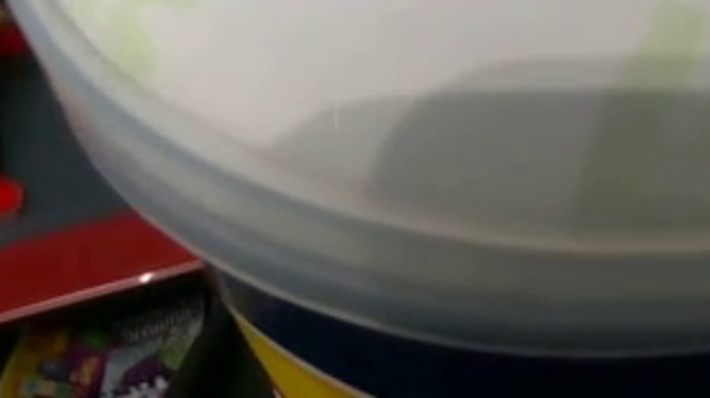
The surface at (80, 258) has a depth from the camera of 442 mm.
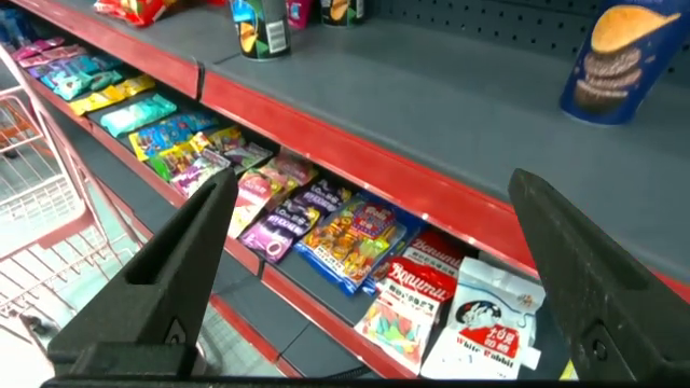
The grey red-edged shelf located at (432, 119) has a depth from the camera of 344 mm.
